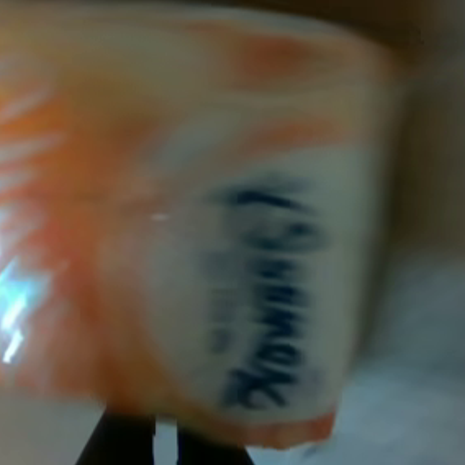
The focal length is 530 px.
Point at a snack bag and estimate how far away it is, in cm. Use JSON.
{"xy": [92, 161], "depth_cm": 6.4}
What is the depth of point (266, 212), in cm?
6.5
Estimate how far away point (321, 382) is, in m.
0.072
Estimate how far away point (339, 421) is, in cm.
9.8
